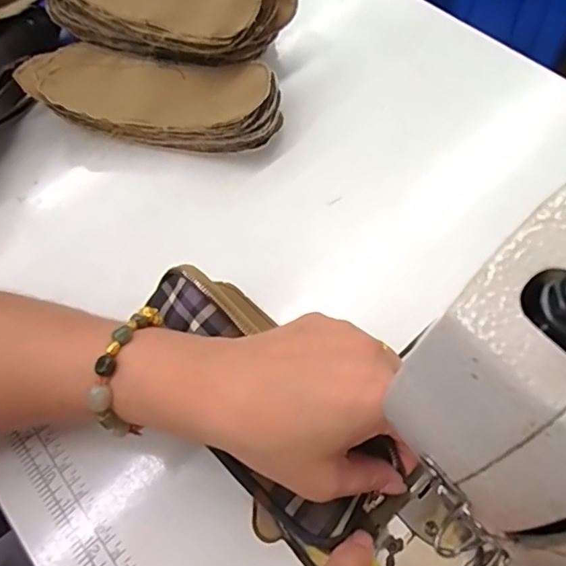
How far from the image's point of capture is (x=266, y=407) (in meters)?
0.235

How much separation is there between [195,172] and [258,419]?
0.774 feet

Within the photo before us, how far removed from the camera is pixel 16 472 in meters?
0.308

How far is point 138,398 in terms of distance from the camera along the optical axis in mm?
242

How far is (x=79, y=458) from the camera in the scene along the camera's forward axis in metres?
0.308

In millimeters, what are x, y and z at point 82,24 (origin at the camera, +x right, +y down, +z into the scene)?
(-173, -223, 424)

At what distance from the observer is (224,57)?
1.366 ft

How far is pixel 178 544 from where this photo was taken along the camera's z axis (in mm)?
286

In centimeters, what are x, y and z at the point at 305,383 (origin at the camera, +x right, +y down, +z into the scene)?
(1.1, 4.8, 23.9)

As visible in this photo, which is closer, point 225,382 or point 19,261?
point 225,382

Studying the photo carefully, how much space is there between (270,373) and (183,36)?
31.0cm

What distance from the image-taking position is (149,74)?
422 millimetres

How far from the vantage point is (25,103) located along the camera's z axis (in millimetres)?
434

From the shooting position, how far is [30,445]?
313 mm

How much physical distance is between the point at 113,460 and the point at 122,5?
0.364 meters

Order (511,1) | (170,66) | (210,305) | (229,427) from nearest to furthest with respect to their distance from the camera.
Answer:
(229,427), (210,305), (170,66), (511,1)

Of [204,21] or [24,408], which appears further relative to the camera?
[204,21]

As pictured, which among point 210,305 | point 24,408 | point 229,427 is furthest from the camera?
point 210,305

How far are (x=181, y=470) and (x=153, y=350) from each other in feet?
0.298

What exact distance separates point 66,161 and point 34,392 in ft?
0.761

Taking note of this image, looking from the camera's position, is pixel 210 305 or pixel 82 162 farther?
pixel 82 162

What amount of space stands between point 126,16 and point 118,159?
0.123m

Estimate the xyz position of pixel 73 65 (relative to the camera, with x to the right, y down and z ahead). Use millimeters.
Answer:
(-181, -188, 426)
